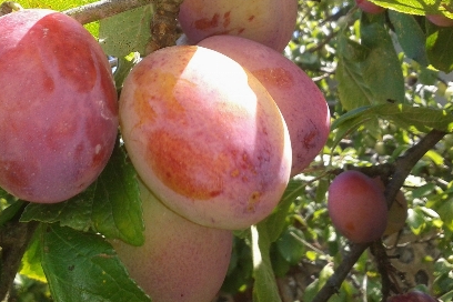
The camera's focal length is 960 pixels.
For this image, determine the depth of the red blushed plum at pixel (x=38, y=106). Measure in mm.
about 240 mm

